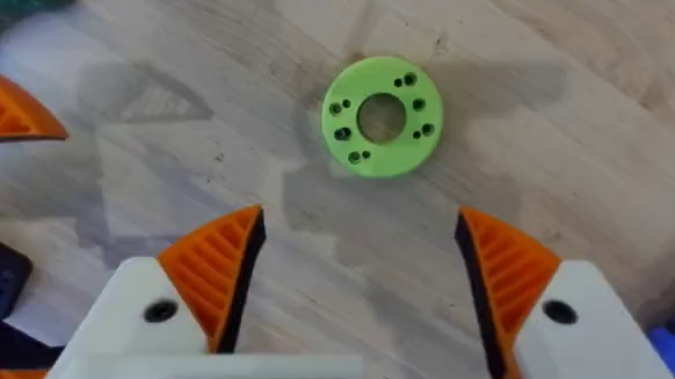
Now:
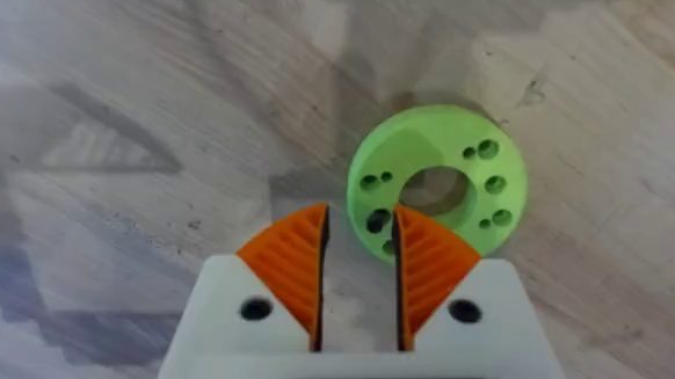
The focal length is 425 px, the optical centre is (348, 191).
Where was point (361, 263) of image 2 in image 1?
[337, 184]
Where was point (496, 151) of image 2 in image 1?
[416, 81]
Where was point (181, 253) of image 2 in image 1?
[210, 181]
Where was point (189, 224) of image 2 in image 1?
[216, 158]
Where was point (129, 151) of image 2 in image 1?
[179, 104]
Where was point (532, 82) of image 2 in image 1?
[438, 40]
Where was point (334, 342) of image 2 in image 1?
[322, 256]
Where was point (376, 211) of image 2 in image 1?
[341, 128]
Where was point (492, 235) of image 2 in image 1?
[424, 144]
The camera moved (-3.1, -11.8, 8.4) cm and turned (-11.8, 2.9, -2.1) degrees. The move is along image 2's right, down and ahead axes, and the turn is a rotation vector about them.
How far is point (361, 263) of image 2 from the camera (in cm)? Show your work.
In image 1: (337, 184)
Lens distortion: small
Without the rotation = (337, 184) rotated by (11.8, -2.9, 2.1) degrees = (317, 94)
Disparity in y = 94 - 263 = -169 px
Pixels from centre = 94 - 191 = -97 px
Depth = (focal length * move down - pixels from centre * move ahead) / disparity = (425 * (-11.8) - (-97) * 8.4) / (-169) = (-5015 - (-814.8)) / (-169) = -4200.2 / (-169) = 24.9 cm
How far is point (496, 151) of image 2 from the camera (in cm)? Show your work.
In image 1: (416, 81)
Lens distortion: small
Without the rotation = (416, 81) rotated by (11.8, -2.9, 2.1) degrees = (404, -15)
Disparity in y = -15 - 151 = -166 px
Pixels from centre = -15 - 191 = -206 px
Depth = (focal length * move down - pixels from centre * move ahead) / disparity = (425 * (-11.8) - (-206) * 8.4) / (-166) = (-5015 - (-1730.4)) / (-166) = -3284.6 / (-166) = 19.8 cm
